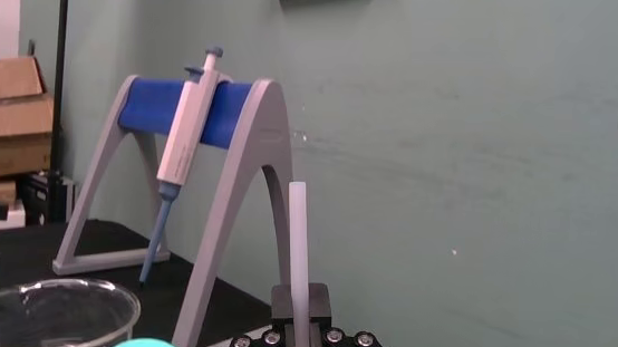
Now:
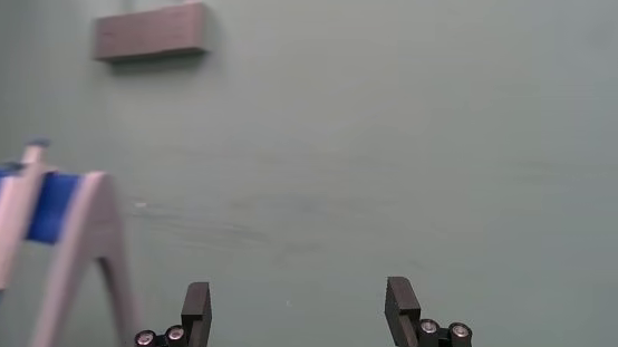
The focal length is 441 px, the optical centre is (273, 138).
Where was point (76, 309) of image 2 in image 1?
[240, 231]
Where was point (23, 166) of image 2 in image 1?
[201, 73]
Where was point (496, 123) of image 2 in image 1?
out of view
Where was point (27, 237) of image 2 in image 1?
[203, 139]
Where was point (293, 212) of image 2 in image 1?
[469, 154]
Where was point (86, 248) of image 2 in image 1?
[254, 154]
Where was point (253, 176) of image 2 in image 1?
[424, 113]
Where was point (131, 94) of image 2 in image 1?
[298, 27]
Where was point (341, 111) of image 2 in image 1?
[542, 37]
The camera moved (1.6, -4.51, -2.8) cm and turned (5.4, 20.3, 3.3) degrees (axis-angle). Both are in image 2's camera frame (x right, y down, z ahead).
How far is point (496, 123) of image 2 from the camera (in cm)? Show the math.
Match in image 1: out of view, so can't triangulate
Depth by eye ≈ 60.3 cm
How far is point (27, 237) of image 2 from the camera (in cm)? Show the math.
Match in image 1: (203, 139)
Lens distortion: small
Corrected for the turn = (203, 139) rotated by (-5.4, -20.3, -3.3) degrees = (26, 194)
Disparity in y = 194 − 237 = -43 px
Pixels from centre = 194 − 138 = 56 px
Depth = (focal length × move down − pixels from centre × move ahead) / disparity = (441 × (-4.51) − 56 × (-2.8)) / (-43) = (-1988.91 − (-156.8)) / (-43) = -1832.11 / (-43) = 42.6 cm
